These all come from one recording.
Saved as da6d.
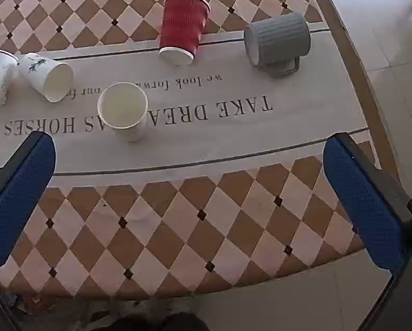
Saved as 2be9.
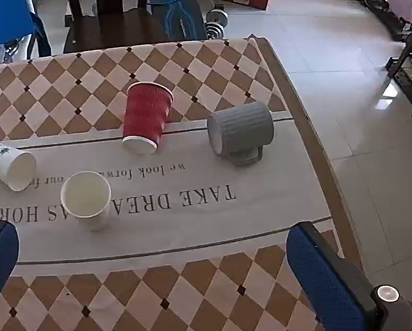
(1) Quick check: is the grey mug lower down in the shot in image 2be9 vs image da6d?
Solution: yes
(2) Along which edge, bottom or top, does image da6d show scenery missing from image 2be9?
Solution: bottom
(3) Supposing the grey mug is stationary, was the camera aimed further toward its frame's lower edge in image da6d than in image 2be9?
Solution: yes
